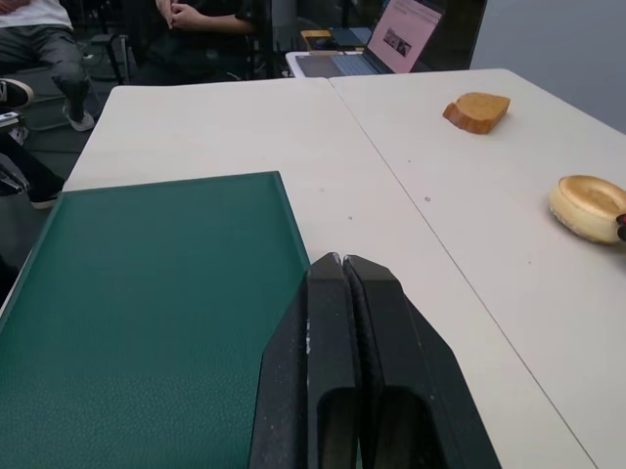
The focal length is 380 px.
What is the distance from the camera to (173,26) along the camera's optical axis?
118.9 centimetres

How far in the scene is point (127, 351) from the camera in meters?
0.182

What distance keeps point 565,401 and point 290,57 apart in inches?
45.52

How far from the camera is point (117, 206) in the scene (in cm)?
26.2

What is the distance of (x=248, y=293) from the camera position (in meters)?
0.212

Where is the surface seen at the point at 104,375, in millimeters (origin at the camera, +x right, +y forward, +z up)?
(-94, 171, -64)

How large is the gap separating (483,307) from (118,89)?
2.278 ft

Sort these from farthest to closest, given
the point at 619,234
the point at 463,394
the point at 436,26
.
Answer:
the point at 436,26, the point at 619,234, the point at 463,394

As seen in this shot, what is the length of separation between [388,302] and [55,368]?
17.3 centimetres

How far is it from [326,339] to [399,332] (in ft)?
0.042

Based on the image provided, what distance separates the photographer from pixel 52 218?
23.9 centimetres

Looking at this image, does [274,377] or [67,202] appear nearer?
[274,377]

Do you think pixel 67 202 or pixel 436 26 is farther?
pixel 436 26

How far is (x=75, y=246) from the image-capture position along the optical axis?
0.770 ft

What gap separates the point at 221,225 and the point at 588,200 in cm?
35.5

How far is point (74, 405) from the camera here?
0.525ft

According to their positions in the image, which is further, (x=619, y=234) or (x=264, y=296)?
(x=619, y=234)

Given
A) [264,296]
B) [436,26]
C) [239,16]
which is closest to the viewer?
[264,296]

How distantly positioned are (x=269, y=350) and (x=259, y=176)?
24.3cm

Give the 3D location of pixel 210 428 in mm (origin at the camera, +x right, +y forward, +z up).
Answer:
(-41, 154, -79)

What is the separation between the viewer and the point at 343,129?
575 millimetres

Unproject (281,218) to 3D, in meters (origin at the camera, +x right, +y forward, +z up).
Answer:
(-0.022, 0.265, 0.010)

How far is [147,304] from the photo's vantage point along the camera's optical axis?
0.671ft
